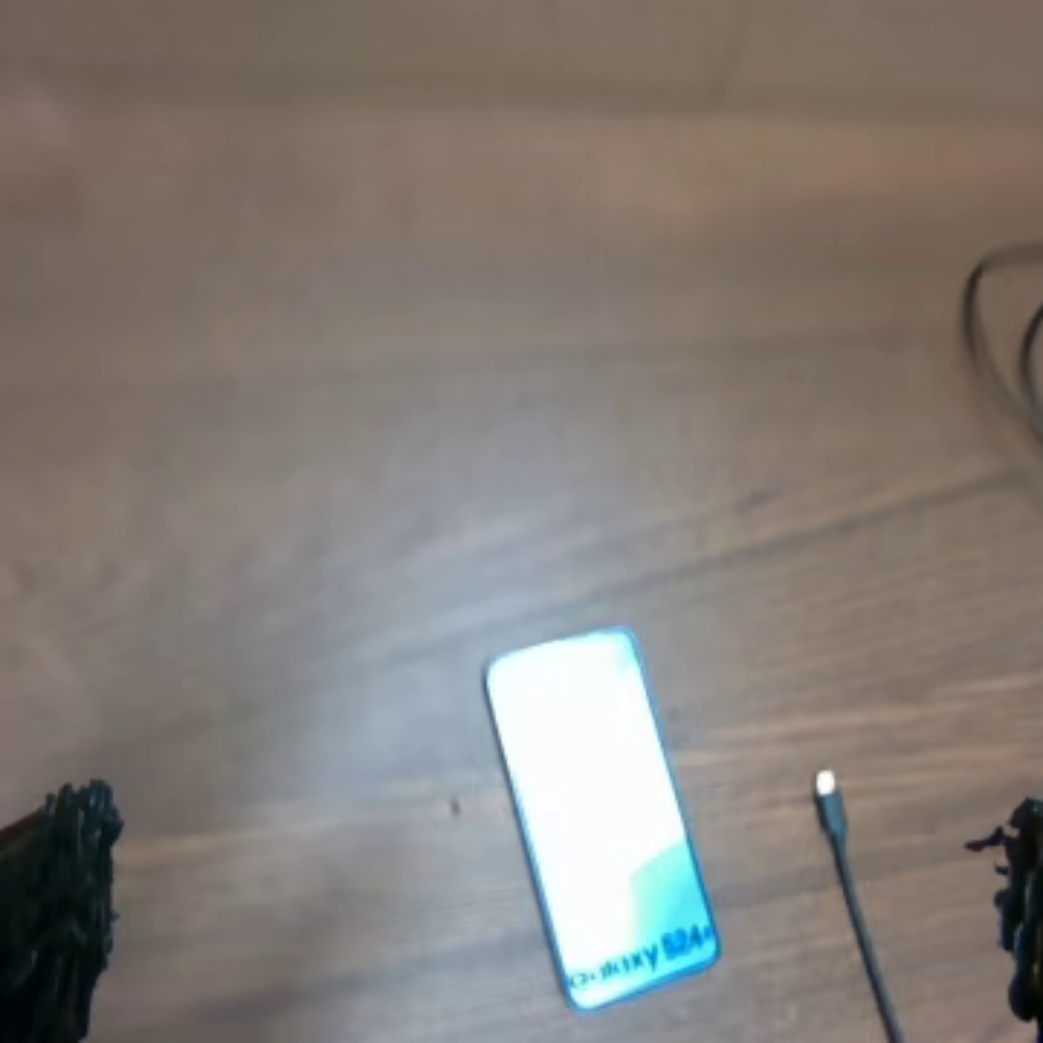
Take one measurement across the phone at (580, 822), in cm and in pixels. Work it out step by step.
Real span ≈ 7.4 cm
Edge pixels: (524, 838), (675, 797)
Span in pixels = √((675 − 524)² + (838 − 797)²) = 156 px
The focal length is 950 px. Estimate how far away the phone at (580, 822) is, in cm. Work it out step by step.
Distance from the camera = focal length × real span ÷ span in pixels = 950 × 7.4 ÷ 156 = 45.1 cm
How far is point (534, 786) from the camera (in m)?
0.433
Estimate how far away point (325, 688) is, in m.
0.424
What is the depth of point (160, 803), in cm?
39.4
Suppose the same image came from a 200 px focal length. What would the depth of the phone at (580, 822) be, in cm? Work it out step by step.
Distance from the camera = focal length × real span ÷ span in pixels = 200 × 7.4 ÷ 156 = 9.5 cm
